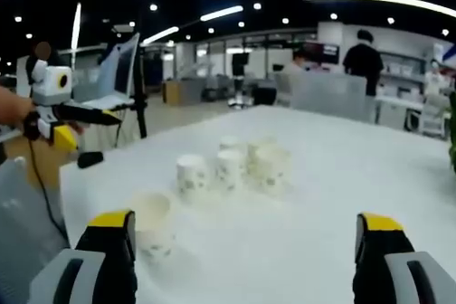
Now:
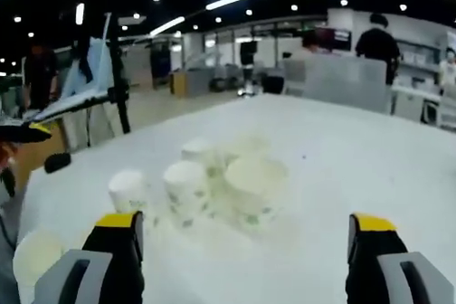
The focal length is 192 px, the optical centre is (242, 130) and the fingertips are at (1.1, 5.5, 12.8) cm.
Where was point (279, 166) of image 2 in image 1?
[279, 166]
